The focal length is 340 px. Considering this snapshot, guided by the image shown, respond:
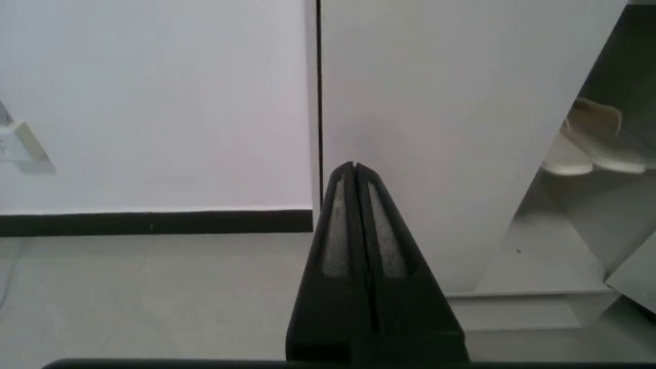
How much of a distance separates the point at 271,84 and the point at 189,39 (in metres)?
0.148

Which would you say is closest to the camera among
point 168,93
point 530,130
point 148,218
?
point 530,130

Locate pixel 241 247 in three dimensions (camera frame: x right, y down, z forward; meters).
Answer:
(-0.206, 0.139, 0.809)

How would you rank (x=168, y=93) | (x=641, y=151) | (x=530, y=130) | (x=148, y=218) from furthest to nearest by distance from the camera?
(x=148, y=218) → (x=168, y=93) → (x=641, y=151) → (x=530, y=130)

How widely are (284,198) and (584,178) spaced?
60.3 centimetres

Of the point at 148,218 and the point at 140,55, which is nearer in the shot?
the point at 140,55

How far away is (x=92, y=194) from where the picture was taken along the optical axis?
0.758 metres

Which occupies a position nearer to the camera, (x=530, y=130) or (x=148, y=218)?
(x=530, y=130)

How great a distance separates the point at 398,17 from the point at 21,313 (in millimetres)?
908

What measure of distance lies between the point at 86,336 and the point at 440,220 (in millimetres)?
706

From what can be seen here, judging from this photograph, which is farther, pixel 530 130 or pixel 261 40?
pixel 261 40

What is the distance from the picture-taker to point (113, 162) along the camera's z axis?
0.702 m

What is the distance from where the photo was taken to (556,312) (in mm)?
663

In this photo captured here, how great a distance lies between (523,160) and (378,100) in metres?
0.185

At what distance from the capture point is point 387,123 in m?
0.328

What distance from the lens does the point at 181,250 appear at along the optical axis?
0.802m

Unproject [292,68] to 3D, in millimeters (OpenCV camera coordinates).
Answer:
(-60, -211, 582)

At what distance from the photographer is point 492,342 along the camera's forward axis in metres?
0.647

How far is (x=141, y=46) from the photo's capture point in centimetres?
55.2

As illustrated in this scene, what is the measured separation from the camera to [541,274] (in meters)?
0.585

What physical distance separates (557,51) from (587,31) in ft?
0.082

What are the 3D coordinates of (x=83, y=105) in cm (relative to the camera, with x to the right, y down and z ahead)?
(-45.2, -15.7, 61.8)

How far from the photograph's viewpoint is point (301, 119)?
0.648 m
